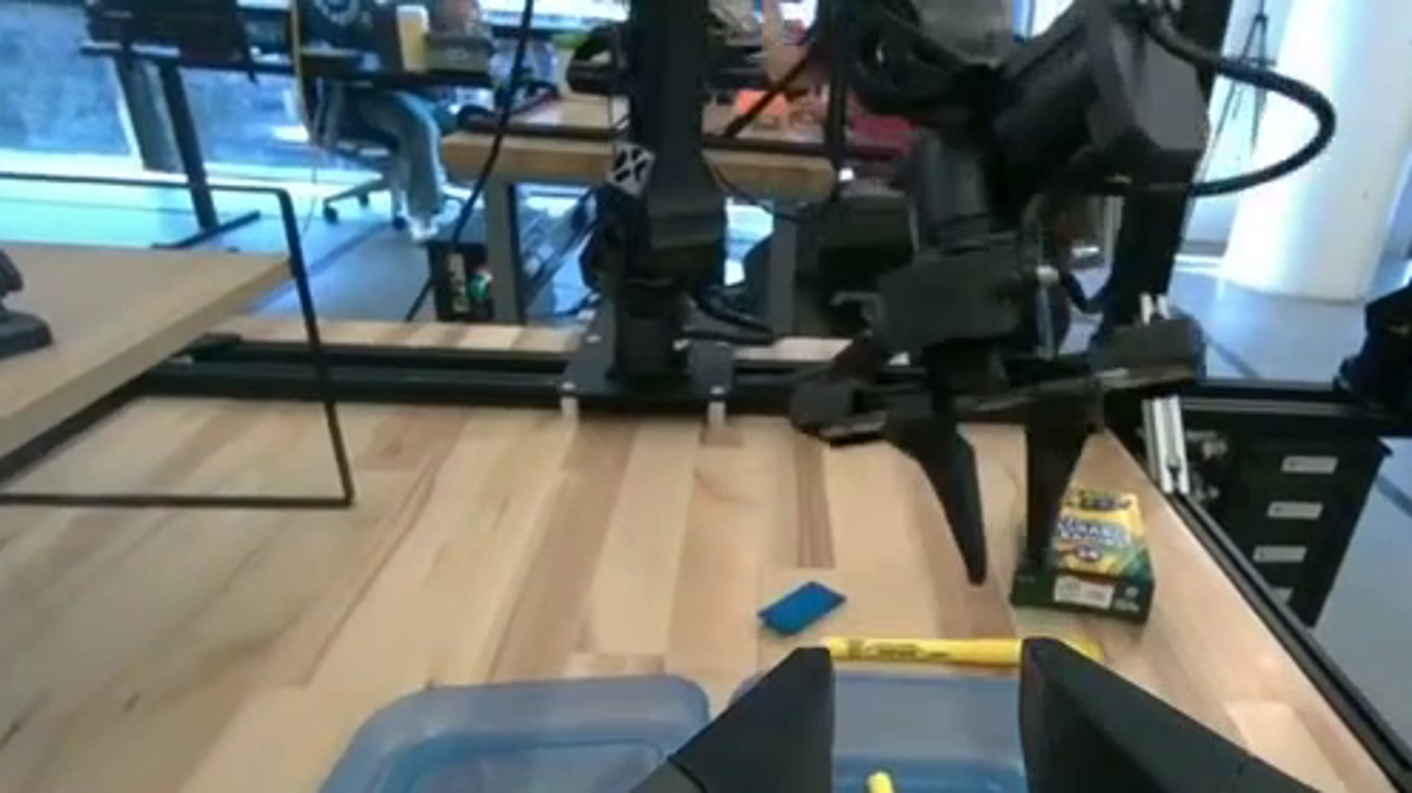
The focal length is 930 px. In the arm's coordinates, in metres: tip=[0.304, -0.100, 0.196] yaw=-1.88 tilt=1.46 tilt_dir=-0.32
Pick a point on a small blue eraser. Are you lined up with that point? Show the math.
Small blue eraser: pixel (805, 606)
Where the gripper would land, going straight down: below the picture
Gap right in the picture ~ -0.010 m
Gap up in the picture ~ 0.324 m
Picture right, in the arm's axes = (cos(yaw), sin(yaw)) = (cos(-1.88), sin(-1.88)) = (-0.304, -0.953)
Picture up, in the arm's axes = (-sin(yaw), cos(yaw)) = (0.953, -0.304)
Move = gap right * picture right + gap up * picture up = -0.010 * (-0.304, -0.953) + 0.324 * (0.953, -0.304) = (0.312, -0.089) m
Goal = tip + move = (0.304, -0.100) + (0.312, -0.089) = (0.616, -0.189) m
Length of the move = sqrt(0.312**2 + (-0.089)**2) = 0.324 m
Lined up (within 0.02 m)? 0.324 >= 0.02, so no
